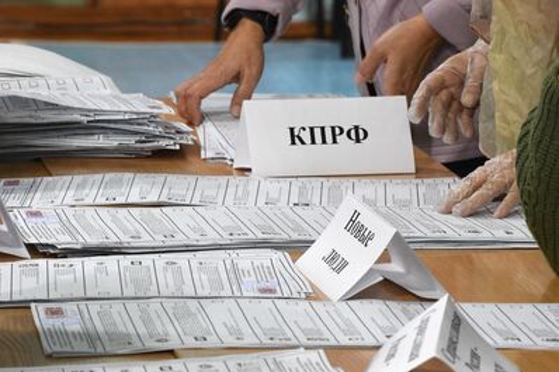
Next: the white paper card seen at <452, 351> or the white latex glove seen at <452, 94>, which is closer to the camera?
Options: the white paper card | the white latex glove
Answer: the white paper card
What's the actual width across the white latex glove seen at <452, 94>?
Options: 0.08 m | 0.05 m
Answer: 0.08 m
